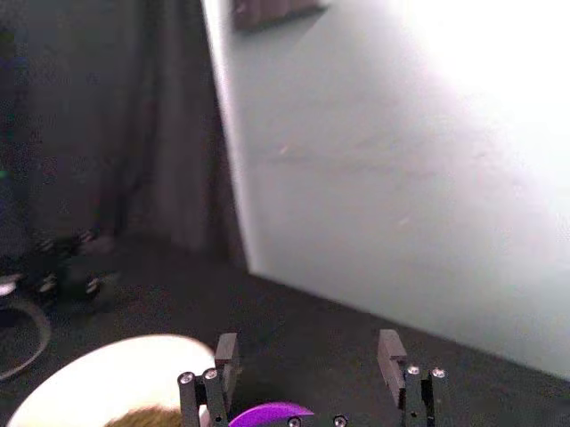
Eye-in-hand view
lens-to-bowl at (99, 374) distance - 289 mm
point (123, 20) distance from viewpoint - 797 mm
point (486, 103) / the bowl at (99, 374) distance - 643 mm
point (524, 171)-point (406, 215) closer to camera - point (524, 171)
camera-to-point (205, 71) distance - 884 mm
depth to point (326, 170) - 808 mm
